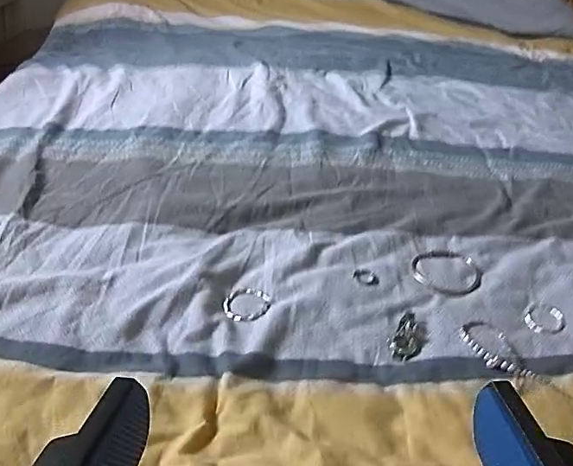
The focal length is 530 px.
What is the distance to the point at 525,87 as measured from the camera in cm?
106.7

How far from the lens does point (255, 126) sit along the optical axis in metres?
0.809

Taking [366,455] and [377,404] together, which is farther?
[377,404]

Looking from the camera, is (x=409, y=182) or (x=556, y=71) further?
(x=556, y=71)

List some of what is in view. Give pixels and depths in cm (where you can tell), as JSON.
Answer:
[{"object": "beaded bracelet", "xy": [491, 345]}, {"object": "bed", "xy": [301, 176], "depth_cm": 67.7}, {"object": "loose jewelry", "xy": [408, 325], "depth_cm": 45.8}]

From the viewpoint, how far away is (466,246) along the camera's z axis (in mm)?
563

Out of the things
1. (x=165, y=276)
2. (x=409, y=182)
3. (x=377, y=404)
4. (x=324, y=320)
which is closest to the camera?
(x=377, y=404)

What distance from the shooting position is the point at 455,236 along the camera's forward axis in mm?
576

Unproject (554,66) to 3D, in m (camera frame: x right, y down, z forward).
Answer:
(0.708, -0.450, 1.246)

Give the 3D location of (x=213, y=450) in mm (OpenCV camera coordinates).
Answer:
(-52, 151, 349)

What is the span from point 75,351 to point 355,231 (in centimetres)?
31.5

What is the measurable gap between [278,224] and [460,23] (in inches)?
46.98

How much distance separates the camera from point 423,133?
2.668 feet

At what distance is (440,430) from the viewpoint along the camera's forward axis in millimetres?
364

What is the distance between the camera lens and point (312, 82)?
3.286ft

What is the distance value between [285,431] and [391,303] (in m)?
0.174

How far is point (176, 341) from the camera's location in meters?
0.438

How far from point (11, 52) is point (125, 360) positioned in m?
1.841
